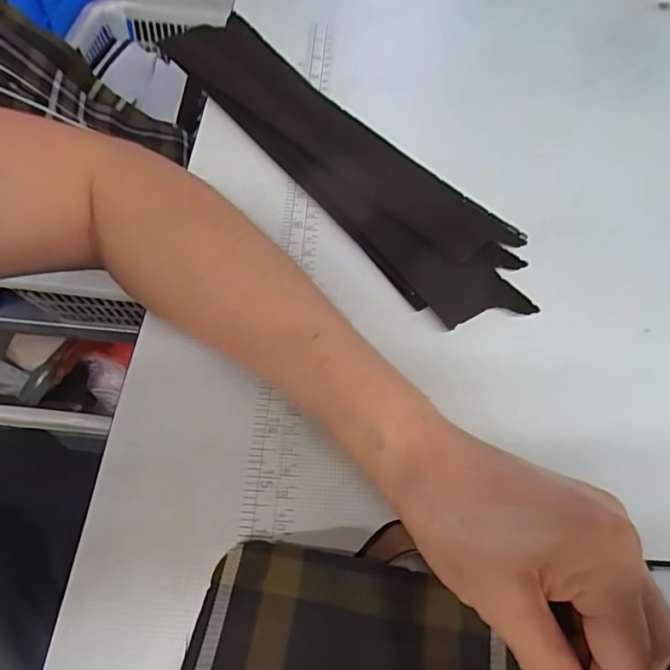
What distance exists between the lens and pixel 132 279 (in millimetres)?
236

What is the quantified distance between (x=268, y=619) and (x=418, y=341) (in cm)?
14.9

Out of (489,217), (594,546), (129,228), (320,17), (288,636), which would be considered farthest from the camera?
(320,17)

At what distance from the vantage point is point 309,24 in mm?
661

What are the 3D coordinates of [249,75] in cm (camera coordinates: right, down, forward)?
(-6.5, -19.7, 38.5)

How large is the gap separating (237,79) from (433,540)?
0.349 m

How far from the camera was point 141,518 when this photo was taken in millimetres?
220

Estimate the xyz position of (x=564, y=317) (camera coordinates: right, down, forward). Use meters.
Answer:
(0.128, -0.010, 0.285)

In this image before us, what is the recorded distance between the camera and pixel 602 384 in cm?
26.9

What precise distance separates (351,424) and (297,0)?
58.1 cm

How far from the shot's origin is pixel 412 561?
21.4 cm

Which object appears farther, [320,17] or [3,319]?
[320,17]

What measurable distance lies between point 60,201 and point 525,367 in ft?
0.774

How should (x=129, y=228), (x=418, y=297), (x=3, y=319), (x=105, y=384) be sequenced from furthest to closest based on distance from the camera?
(x=105, y=384) → (x=3, y=319) → (x=418, y=297) → (x=129, y=228)

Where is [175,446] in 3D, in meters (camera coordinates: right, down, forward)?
(-0.075, 0.052, 0.239)

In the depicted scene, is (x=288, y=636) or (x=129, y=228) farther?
(x=129, y=228)

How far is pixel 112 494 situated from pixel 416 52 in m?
0.562

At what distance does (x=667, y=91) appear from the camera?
398mm

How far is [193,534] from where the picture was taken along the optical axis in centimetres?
21.7

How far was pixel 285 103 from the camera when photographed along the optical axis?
0.345 meters

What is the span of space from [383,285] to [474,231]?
0.070 m

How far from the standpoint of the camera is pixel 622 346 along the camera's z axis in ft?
0.926

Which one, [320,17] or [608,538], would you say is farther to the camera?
[320,17]
